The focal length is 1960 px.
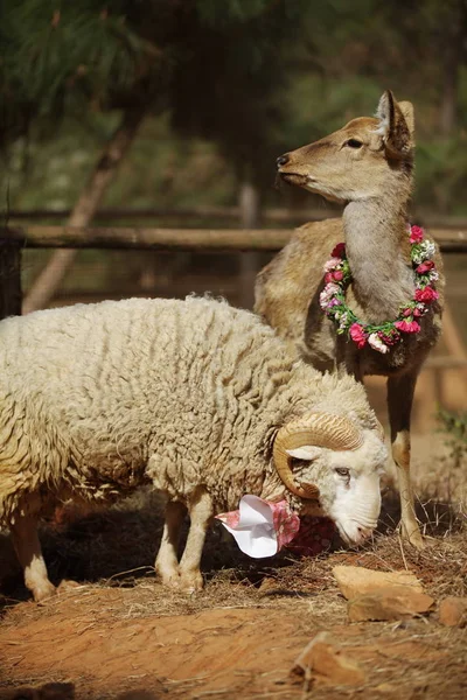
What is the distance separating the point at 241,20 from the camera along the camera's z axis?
19.6m

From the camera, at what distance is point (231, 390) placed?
9539mm

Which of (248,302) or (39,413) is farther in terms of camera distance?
(248,302)

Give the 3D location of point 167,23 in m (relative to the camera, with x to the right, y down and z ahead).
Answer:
(-0.68, -3.39, 20.34)

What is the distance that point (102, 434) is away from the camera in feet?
30.6

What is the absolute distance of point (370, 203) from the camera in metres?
10.4

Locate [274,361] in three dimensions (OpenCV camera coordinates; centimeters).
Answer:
(21, 6, 980)

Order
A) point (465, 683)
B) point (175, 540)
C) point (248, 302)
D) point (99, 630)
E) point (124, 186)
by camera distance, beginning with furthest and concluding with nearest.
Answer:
point (124, 186) → point (248, 302) → point (175, 540) → point (99, 630) → point (465, 683)

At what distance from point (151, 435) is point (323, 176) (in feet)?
6.47

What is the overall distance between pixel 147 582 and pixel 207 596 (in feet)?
2.36

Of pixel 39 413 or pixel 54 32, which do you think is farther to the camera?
pixel 54 32

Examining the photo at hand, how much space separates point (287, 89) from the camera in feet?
76.7

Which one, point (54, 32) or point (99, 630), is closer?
point (99, 630)

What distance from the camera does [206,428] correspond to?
9.41m

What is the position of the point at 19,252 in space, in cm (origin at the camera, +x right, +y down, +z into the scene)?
(-136, -62, 1240)

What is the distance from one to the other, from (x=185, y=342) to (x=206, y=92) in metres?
12.6

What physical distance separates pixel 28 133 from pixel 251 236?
29.3 feet

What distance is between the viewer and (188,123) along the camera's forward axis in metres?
22.6

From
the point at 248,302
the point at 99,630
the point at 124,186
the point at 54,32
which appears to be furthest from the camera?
the point at 124,186

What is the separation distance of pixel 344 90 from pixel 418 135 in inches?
199

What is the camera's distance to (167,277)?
25.6m

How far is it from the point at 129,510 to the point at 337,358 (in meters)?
2.19

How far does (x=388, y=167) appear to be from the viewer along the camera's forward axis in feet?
34.5
